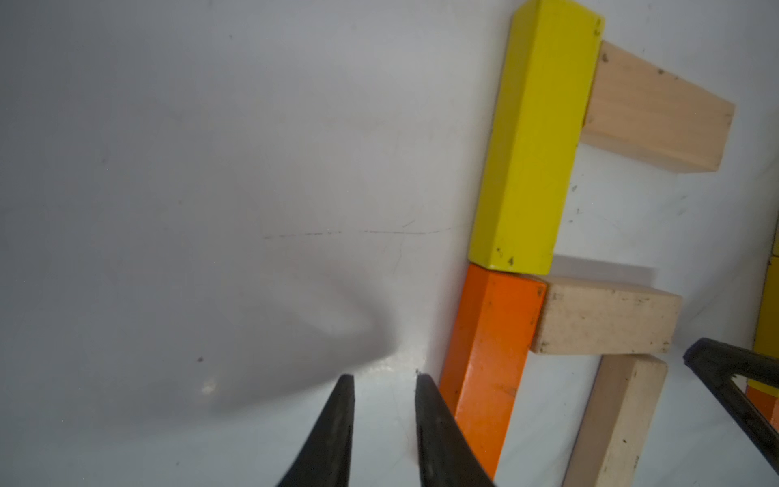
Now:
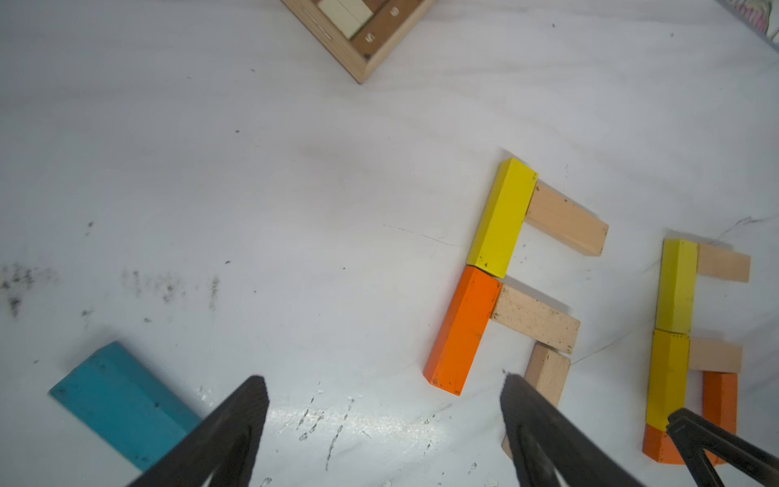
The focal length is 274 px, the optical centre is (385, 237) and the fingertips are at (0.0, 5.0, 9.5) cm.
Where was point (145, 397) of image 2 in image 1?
out of view
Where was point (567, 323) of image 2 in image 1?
[663, 308]
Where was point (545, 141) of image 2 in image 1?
out of view
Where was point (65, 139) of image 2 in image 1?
out of view
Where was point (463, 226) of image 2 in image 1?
[450, 187]
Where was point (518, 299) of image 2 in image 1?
[581, 301]
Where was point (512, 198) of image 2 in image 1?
[552, 96]
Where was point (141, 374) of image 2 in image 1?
out of view
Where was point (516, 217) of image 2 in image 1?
[565, 139]
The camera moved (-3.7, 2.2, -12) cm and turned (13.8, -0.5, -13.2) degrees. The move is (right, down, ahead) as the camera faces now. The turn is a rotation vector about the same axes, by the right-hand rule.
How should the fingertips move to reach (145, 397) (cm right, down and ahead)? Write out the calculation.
Same point in image 1: out of view, so can't triangulate
Depth: about 15.5 cm
Right of the camera: about -13.7 cm
Down from the camera: about 8.5 cm
Offset = (right, down, depth) - fingertips = (-13.7, 8.5, 15.5) - (0.0, 5.0, 9.5) = (-13.7, 3.5, 6.0) cm
Between the fingers? no
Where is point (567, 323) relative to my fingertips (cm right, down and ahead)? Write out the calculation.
Same point in image 1: (663, 308)
Lens distortion: small
Without the rotation = (663, 308) rotated by (-13.8, 0.5, 13.2) degrees = (670, 460)
Disparity in y = 460 - 323 = 137 px
Pixels from centre = 460 - 237 = 223 px
Depth = (focal length * move down - pixels from centre * move ahead) / disparity = (274 * 2.2 - 223 * (-12)) / 137 = (602.8 - (-2676)) / 137 = 3278.8 / 137 = 23.9 cm
Right of the camera: about 15.9 cm
Down from the camera: about 7.1 cm
Offset = (right, down, depth) - fingertips = (15.9, 7.1, 23.9) - (0.0, 5.0, 9.5) = (15.9, 2.1, 14.4) cm
Between the fingers? no
